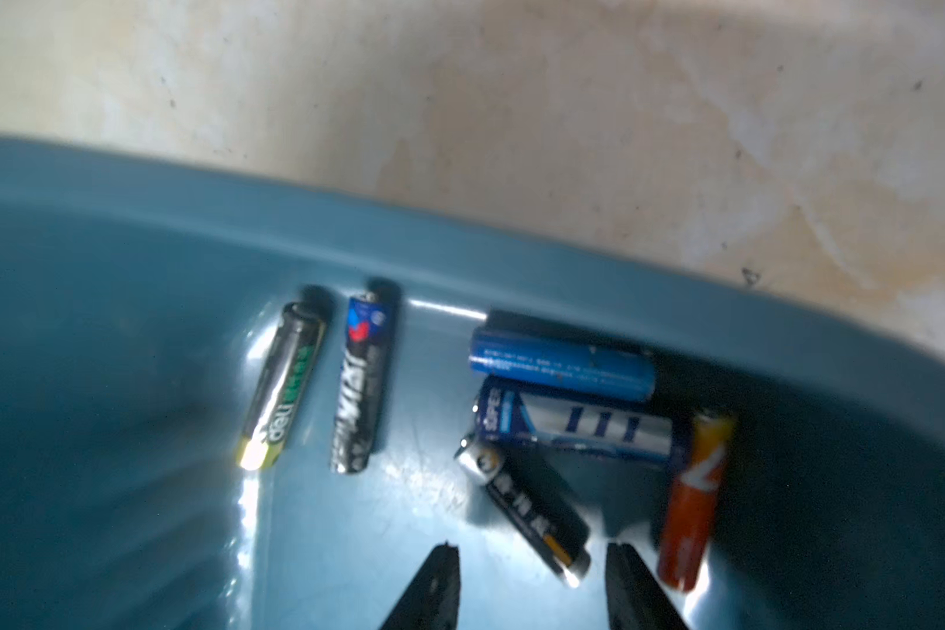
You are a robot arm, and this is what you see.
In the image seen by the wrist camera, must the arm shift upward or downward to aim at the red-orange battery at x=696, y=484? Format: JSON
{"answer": "up"}
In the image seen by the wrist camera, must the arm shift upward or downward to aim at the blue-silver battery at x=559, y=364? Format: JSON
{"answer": "up"}
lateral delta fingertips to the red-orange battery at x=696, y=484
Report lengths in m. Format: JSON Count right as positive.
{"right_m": 0.037}
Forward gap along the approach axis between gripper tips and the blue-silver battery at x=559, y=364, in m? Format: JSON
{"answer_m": 0.014}
